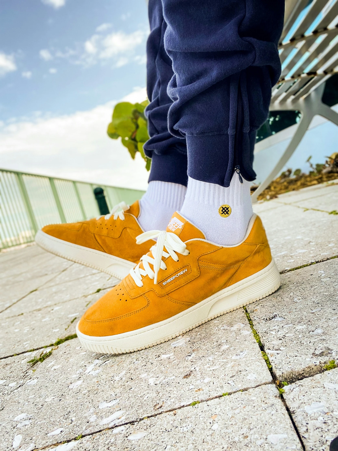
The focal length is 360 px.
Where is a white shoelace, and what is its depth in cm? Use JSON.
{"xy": [157, 254], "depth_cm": 50.6}
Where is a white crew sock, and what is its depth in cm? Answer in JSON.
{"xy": [210, 206], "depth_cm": 54.4}
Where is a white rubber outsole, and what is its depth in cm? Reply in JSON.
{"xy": [190, 314], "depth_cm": 50.0}
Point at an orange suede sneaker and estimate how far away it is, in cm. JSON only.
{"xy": [179, 288], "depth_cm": 50.1}
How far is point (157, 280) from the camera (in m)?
0.500
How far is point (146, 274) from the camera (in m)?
0.509
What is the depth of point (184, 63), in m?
0.485
